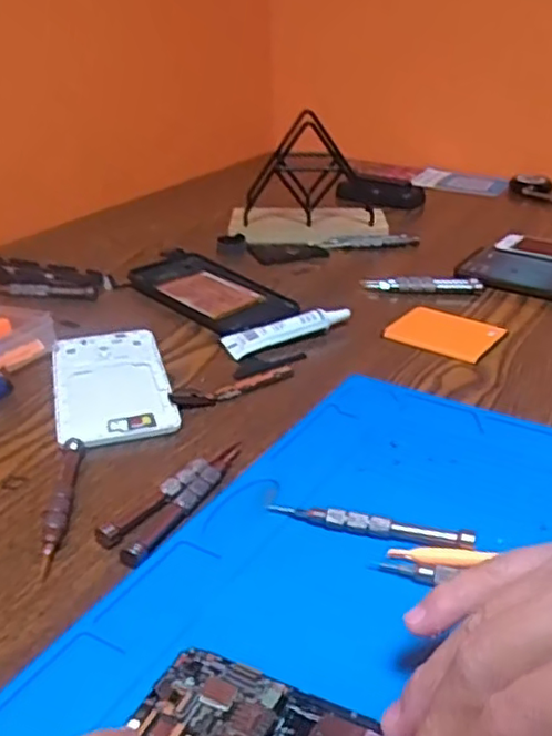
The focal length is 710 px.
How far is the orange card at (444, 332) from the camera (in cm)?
56.2
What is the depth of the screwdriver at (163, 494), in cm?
38.5
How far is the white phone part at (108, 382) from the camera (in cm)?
48.4
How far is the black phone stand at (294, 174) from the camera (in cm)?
75.9
